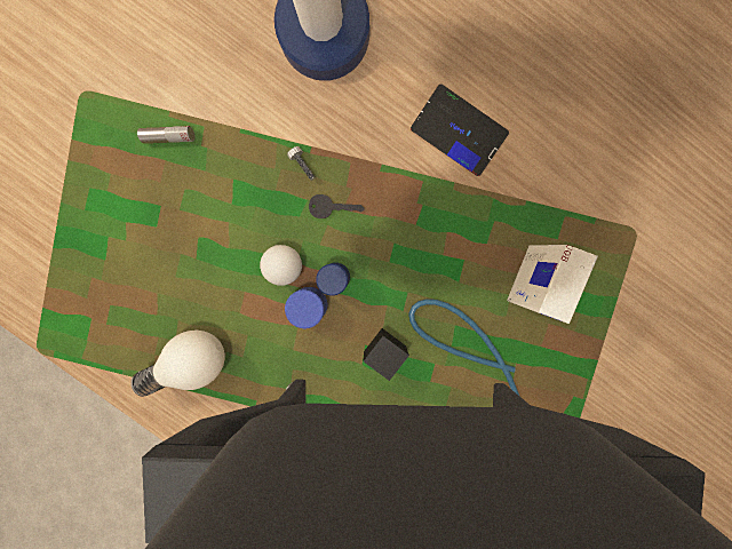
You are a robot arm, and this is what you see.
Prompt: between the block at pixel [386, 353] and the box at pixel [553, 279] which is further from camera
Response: block

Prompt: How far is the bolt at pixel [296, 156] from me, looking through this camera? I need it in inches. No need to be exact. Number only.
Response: 13

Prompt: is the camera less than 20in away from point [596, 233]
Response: Yes

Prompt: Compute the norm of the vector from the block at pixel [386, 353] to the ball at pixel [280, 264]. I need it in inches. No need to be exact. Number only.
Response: 5

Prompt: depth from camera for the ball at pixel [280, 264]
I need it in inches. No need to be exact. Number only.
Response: 12

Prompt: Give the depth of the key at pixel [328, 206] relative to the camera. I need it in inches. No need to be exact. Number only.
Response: 13

